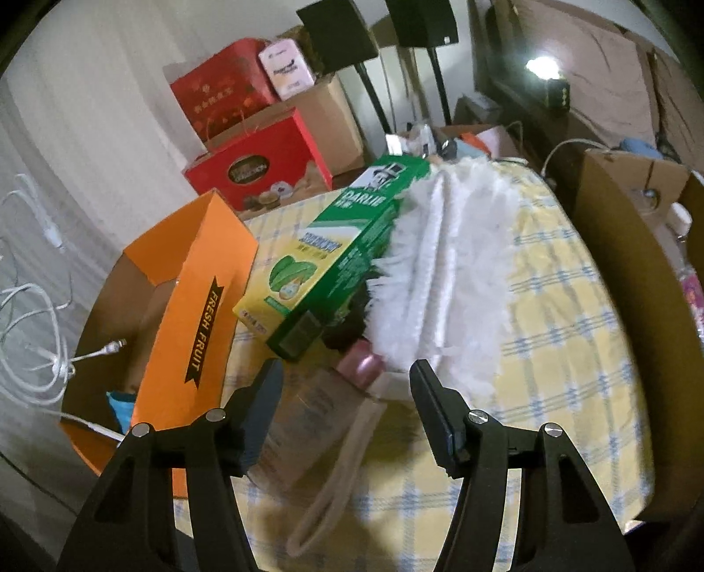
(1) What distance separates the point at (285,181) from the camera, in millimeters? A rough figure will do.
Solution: Roughly 624 millimetres.
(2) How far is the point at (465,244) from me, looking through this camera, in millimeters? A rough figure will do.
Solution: Roughly 156 millimetres.
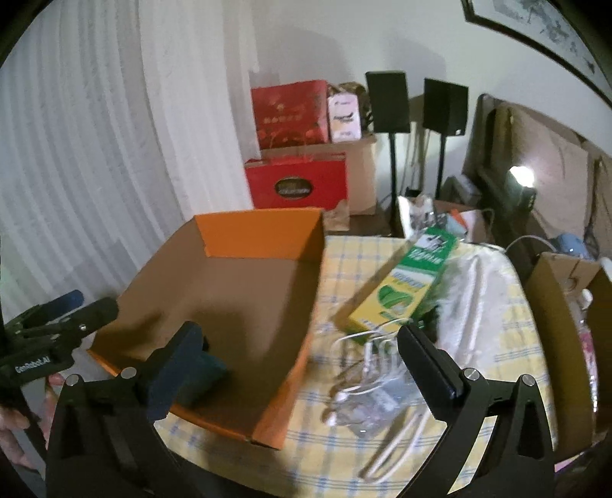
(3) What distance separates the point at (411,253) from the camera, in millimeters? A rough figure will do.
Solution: Roughly 314 millimetres.
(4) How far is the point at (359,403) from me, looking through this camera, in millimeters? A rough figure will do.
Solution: Roughly 184 millimetres.
